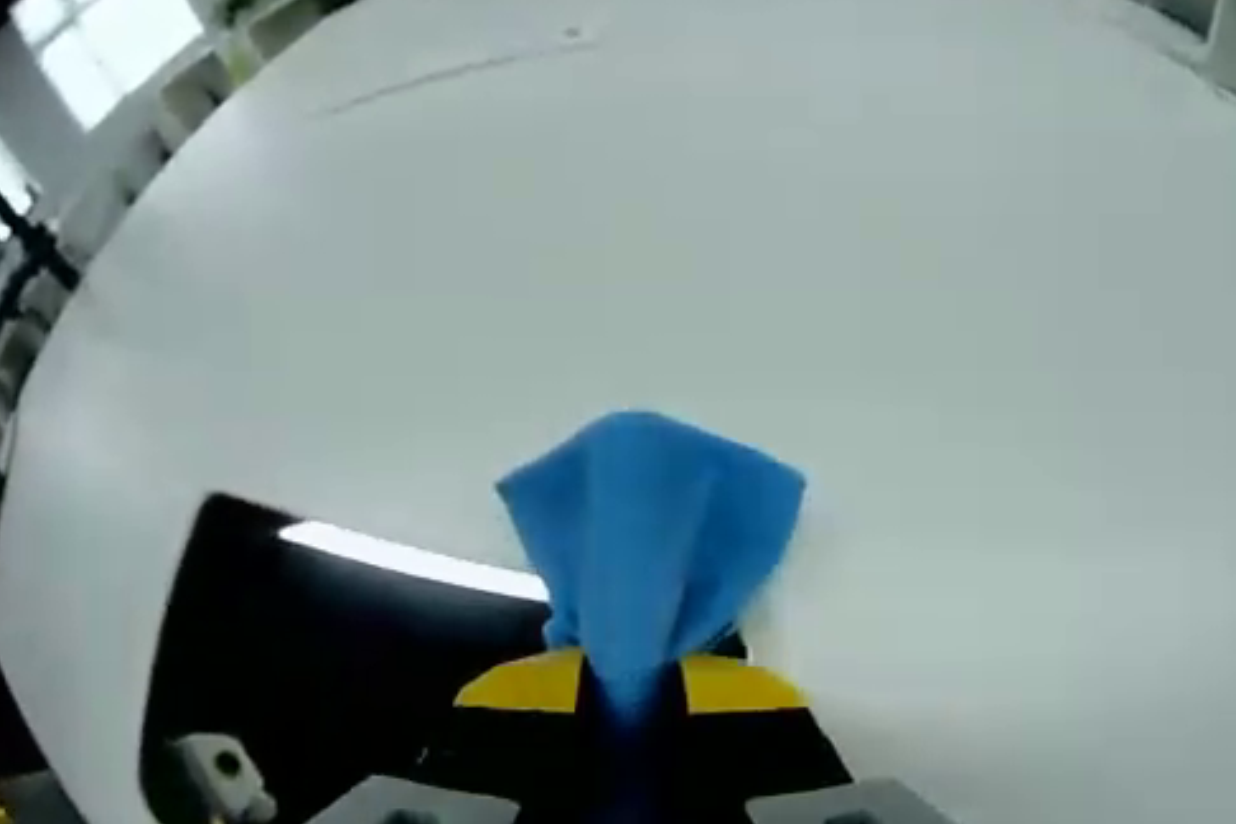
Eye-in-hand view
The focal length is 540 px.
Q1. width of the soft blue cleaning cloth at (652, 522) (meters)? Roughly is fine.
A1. To fit around the soft blue cleaning cloth at (652, 522), the fingers should spread 0.06 m.

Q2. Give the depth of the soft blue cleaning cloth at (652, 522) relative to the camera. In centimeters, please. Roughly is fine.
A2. The distance from the camera to the soft blue cleaning cloth at (652, 522) is 11 cm.

